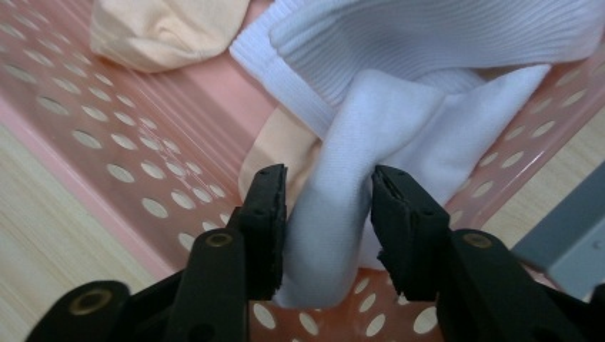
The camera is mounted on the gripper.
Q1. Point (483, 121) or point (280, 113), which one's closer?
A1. Point (483, 121) is closer.

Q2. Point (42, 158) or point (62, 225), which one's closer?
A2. Point (42, 158) is closer.

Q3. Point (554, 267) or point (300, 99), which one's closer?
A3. Point (554, 267) is closer.

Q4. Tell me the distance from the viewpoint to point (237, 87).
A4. That's 6.2 in.

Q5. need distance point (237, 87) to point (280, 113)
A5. I'd say 1.1 in.

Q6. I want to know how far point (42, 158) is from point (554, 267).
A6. 5.0 in

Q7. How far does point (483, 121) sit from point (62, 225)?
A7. My estimate is 8.5 in.

